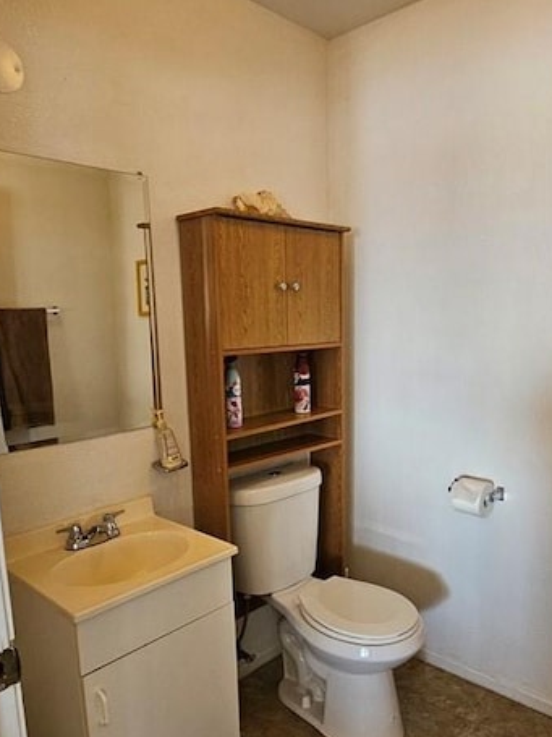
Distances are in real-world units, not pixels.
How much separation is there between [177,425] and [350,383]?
0.82 meters

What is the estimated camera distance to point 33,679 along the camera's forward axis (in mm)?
1400

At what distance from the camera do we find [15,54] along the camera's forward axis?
1544 millimetres

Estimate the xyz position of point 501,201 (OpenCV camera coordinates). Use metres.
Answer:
(0.75, -0.54, 1.91)

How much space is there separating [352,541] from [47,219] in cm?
171

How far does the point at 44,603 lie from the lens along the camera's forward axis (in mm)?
1311

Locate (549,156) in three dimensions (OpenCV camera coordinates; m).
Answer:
(0.86, -0.65, 1.81)

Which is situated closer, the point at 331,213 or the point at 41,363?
the point at 41,363

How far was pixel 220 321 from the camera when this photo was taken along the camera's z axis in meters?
1.83

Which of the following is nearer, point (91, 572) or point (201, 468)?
point (91, 572)

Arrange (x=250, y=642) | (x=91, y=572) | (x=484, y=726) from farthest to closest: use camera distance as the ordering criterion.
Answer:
(x=250, y=642) → (x=484, y=726) → (x=91, y=572)

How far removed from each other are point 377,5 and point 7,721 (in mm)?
2363

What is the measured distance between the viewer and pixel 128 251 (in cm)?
180

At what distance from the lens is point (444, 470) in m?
2.10

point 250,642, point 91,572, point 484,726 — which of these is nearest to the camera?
point 91,572

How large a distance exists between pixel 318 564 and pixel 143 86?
6.08 ft

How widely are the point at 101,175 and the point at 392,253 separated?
42.8 inches

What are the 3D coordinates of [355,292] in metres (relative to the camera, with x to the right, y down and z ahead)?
(0.33, -0.30, 2.36)

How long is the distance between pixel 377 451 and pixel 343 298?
64 centimetres

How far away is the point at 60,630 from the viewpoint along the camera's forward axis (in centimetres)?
128

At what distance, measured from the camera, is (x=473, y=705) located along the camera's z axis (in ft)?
6.38

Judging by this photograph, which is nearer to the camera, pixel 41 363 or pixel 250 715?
pixel 41 363

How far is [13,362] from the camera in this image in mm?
1562
